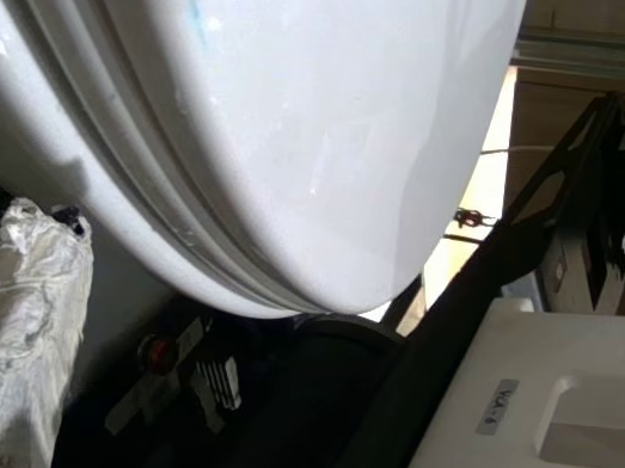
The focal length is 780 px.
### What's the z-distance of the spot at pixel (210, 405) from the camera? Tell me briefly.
57.9 cm.

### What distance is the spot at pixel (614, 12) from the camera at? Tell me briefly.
120.1 cm, roughly.

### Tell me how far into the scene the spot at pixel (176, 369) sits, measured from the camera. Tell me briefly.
54.2 cm or so.

